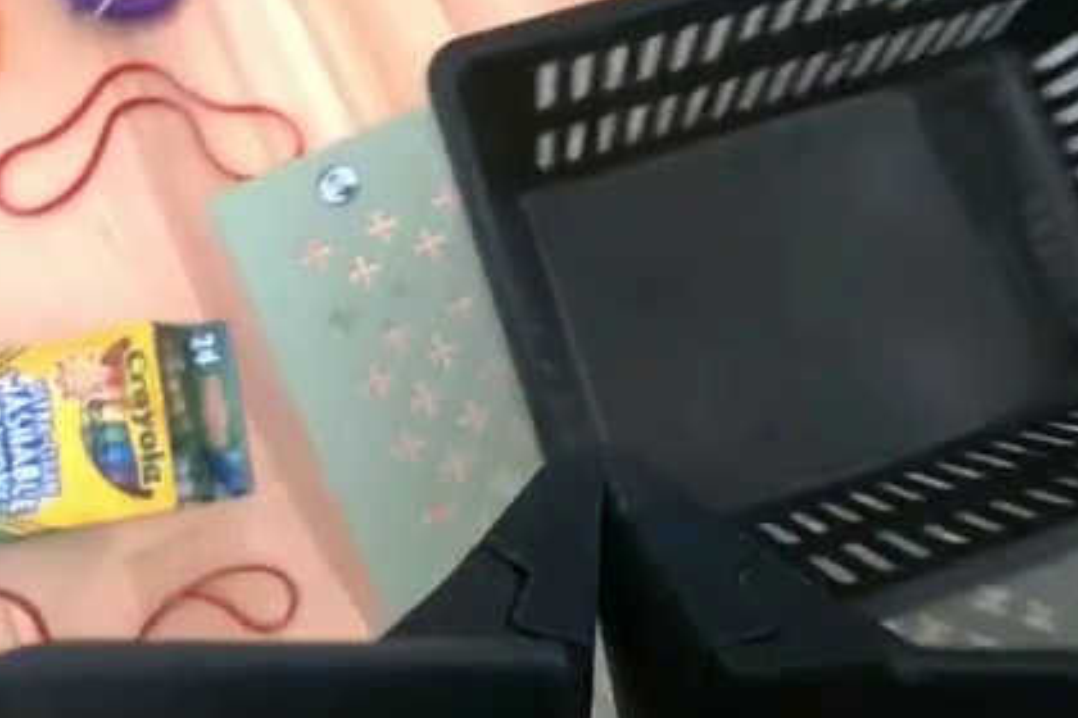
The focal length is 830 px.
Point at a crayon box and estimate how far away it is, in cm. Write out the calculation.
Location: (75, 437)
Edges: (52, 342), (85, 524)
Size in pixels = sqrt((85 - 52)^2 + (524 - 342)^2) = 185 px
Actual size ≈ 6.8 cm
Distance = focal length * actual size / size in pixels = 830 * 6.8 / 185 = 30.5 cm
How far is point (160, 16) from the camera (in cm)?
35.4
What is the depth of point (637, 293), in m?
0.190
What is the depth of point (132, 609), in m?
0.318
